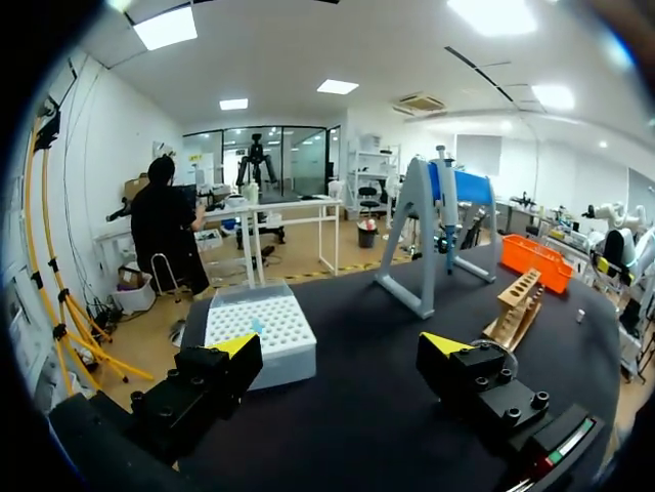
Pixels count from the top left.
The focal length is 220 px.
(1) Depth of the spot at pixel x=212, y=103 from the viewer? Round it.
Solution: ~300 cm.
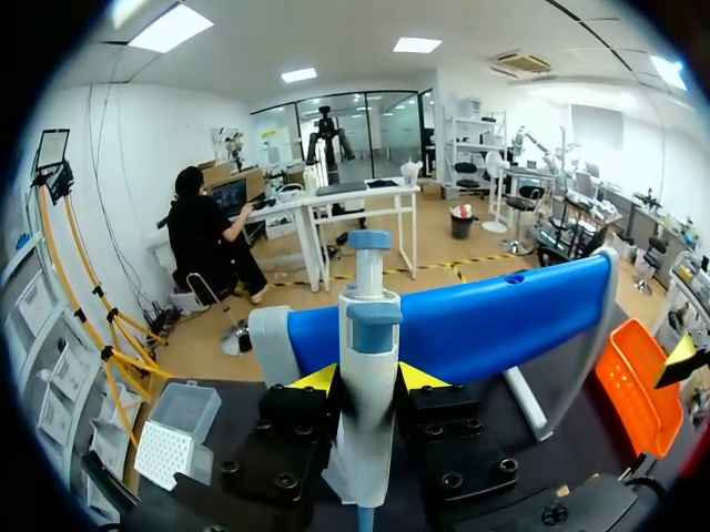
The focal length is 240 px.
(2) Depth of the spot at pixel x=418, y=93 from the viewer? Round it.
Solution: ~411 cm.
